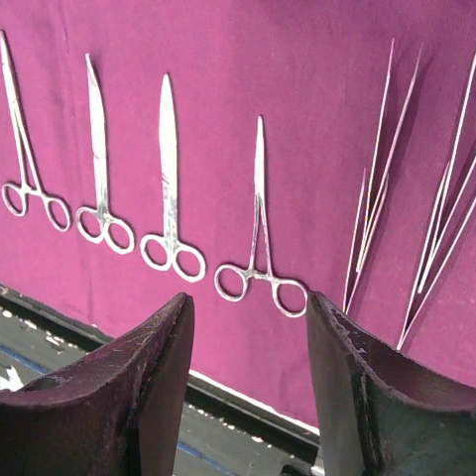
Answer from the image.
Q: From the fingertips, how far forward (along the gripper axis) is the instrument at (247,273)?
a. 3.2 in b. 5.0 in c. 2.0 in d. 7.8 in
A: a. 3.2 in
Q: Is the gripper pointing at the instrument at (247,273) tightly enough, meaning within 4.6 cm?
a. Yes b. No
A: b. No
